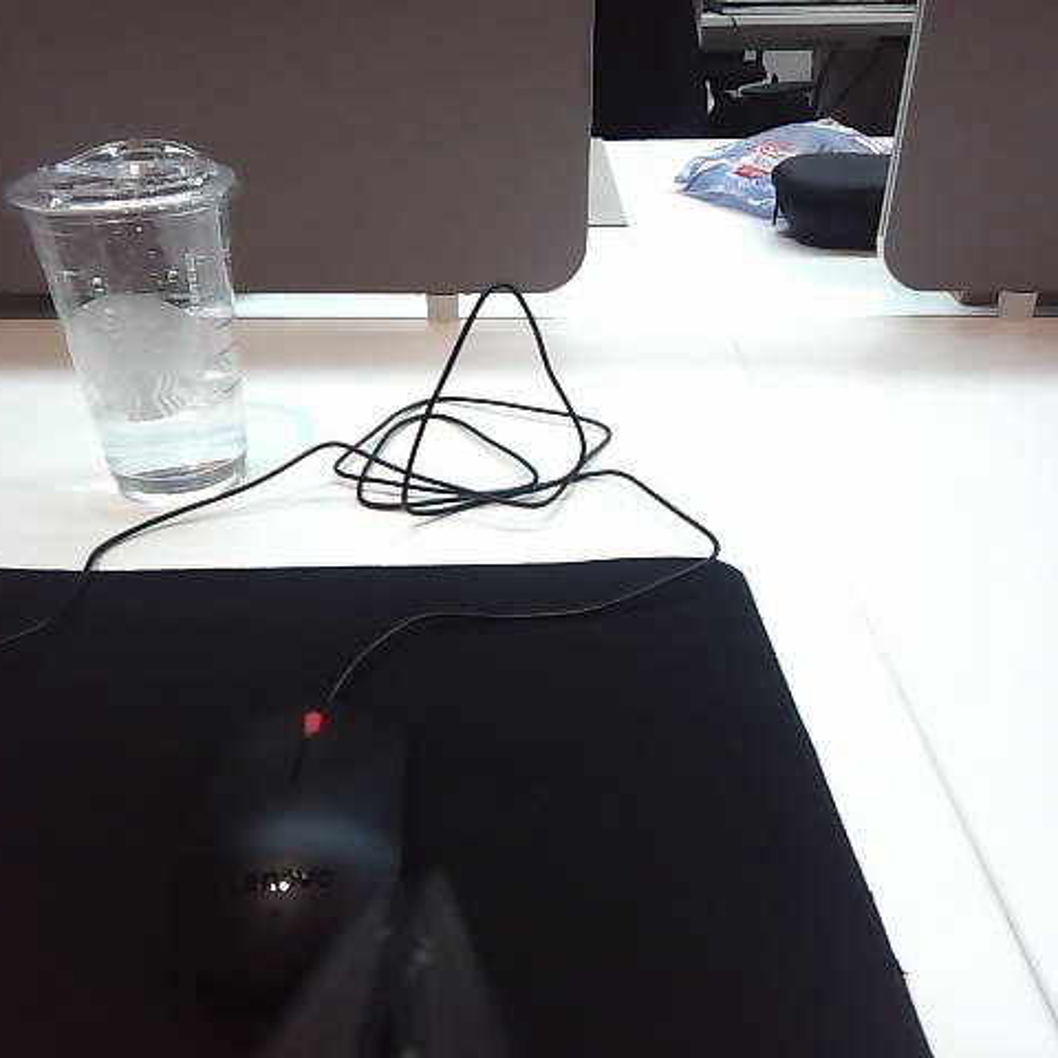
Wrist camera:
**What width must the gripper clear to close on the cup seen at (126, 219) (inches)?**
3.0in.

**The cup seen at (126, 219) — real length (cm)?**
16.4cm.

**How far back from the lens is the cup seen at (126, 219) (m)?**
0.407m.

